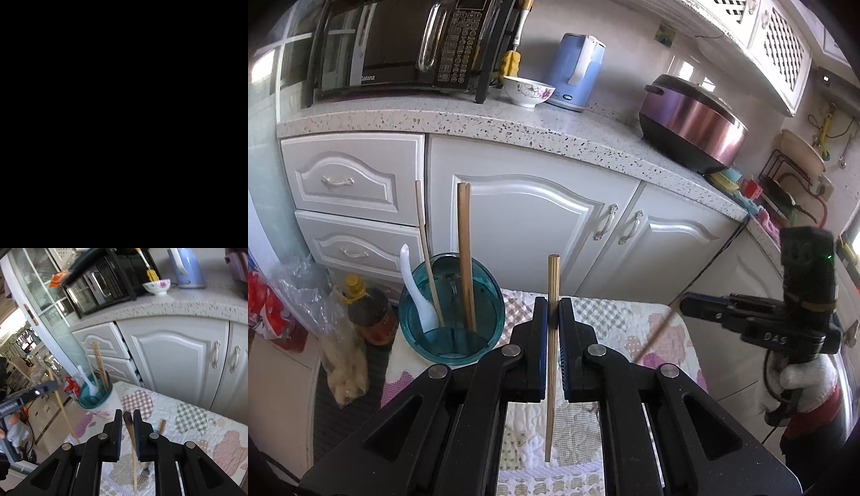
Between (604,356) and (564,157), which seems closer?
(604,356)

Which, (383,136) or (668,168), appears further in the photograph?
(668,168)

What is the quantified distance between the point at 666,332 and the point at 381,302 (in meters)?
0.78

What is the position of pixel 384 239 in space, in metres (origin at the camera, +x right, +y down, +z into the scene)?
(-0.402, -0.025, 0.469)

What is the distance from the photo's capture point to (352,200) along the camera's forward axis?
0.39 m

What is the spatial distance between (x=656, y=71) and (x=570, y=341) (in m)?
0.98

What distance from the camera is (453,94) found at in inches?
17.22

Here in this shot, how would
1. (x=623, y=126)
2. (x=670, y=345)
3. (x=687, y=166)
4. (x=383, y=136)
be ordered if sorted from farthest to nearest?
1. (x=623, y=126)
2. (x=687, y=166)
3. (x=670, y=345)
4. (x=383, y=136)

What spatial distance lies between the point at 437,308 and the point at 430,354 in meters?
0.07

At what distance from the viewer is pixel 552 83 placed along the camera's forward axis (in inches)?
22.13

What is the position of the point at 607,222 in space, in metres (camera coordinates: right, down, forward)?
(0.133, -0.063, 0.533)

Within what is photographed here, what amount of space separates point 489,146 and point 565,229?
26.0 centimetres

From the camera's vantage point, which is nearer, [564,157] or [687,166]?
[564,157]

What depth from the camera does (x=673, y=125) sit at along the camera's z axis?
50.5 centimetres

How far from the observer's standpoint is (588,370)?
0.07m

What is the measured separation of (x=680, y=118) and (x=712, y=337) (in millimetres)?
707

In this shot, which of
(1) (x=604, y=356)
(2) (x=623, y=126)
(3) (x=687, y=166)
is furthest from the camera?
(2) (x=623, y=126)

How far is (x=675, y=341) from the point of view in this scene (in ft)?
1.45

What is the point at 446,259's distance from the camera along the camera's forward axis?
25.0 cm

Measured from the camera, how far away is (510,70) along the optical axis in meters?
0.50

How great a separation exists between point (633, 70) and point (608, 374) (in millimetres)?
946

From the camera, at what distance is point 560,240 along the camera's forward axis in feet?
1.88

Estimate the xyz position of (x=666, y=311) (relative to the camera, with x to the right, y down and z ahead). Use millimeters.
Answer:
(276, 147, 504)
